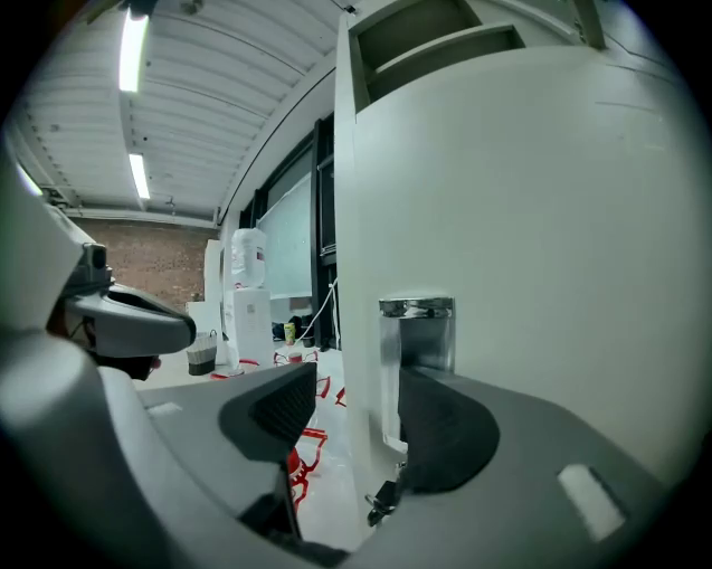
* **camera-to-shiny metal latch at (417, 332) distance:** 0.3 ft
* **the shiny metal latch at (417, 332) to the surface at (222, 207) dist:** 14.2 ft
* **depth to the surface at (226, 164):** 6.4 ft
* **the surface at (300, 245) distance from viewpoint:** 5.2 ft
